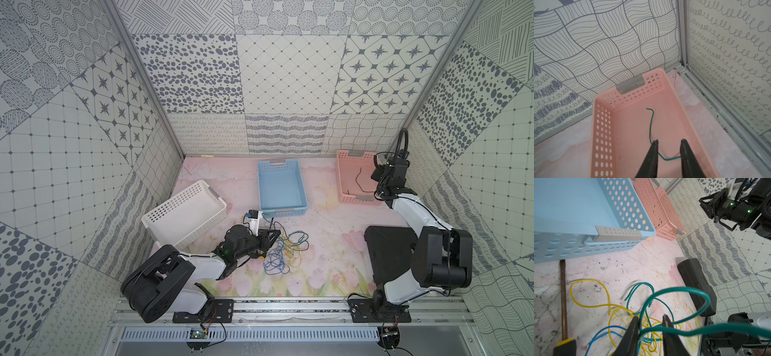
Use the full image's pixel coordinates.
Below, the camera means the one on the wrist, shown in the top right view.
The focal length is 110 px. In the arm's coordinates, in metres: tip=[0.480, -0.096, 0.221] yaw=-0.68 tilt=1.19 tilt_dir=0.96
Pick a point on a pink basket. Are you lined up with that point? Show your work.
Pink basket: at (602, 123)
Going straight down, the gripper lands at: (682, 170)
Offset right in the image ≈ -0.198 m
Offset up in the image ≈ 0.086 m
Image right, in the arm's axes = (cos(yaw), sin(yaw)) = (cos(-0.68), sin(-0.68)) = (0.778, -0.629)
Image up, in the arm's axes = (-sin(yaw), cos(yaw)) = (0.629, 0.778)
Move = offset right × image right + offset up × image up = -0.198 × (0.778, -0.629) + 0.086 × (0.629, 0.778) = (-0.100, 0.191) m
New position = tip + move = (0.480, -0.096) + (-0.100, 0.191) = (0.380, 0.095) m
Distance to move = √((-0.100)² + 0.191²) = 0.216 m
Lined up (within 0.02 m)? 0.216 ≥ 0.02, so no
